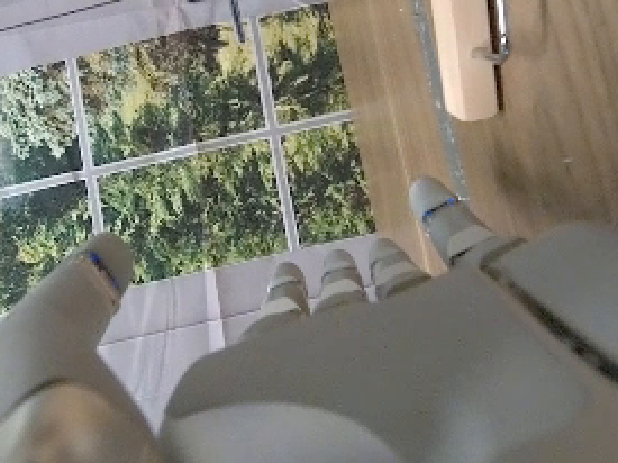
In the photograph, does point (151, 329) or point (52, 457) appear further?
point (151, 329)

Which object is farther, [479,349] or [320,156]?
[320,156]

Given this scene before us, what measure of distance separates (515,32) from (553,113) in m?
0.03

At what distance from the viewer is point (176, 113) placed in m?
0.51

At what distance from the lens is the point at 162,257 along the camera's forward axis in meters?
0.51

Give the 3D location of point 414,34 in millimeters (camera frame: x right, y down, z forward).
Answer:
(57, -101, 278)

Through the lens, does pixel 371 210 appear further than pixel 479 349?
Yes

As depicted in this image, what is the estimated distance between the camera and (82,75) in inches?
19.58

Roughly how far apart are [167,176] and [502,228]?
0.37 meters

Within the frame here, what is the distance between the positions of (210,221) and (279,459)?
1.543 ft

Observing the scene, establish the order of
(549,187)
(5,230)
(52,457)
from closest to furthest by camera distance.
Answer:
(52,457)
(549,187)
(5,230)

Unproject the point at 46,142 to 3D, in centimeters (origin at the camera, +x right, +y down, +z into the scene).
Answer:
(-28.3, -8.7, 49.7)

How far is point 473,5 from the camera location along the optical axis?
0.602 feet

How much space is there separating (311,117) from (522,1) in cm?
36.5

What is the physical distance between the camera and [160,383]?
20.26 inches

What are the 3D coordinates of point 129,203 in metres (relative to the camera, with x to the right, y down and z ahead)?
(-0.191, -0.028, 0.507)

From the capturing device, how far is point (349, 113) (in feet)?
1.73

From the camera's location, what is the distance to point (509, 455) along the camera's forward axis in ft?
0.18

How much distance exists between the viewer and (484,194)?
0.780ft

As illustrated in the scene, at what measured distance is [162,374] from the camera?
1.688 ft

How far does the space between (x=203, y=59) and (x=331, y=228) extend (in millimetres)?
212

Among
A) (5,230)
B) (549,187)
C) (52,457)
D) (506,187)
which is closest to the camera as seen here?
(52,457)

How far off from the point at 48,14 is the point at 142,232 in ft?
0.80
